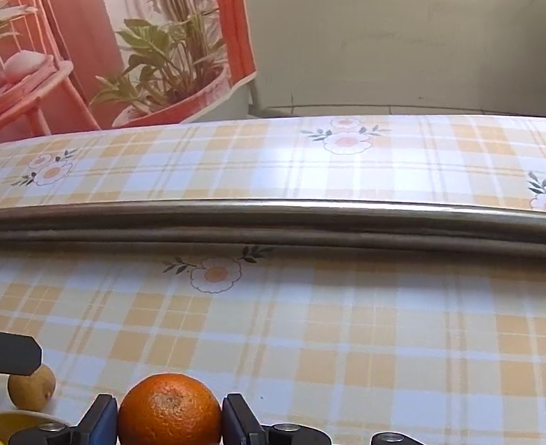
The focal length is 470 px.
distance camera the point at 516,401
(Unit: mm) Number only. 197
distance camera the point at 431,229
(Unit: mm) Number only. 261
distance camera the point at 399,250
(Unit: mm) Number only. 274
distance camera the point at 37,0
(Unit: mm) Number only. 707
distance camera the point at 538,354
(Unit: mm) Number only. 213
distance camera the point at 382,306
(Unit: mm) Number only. 250
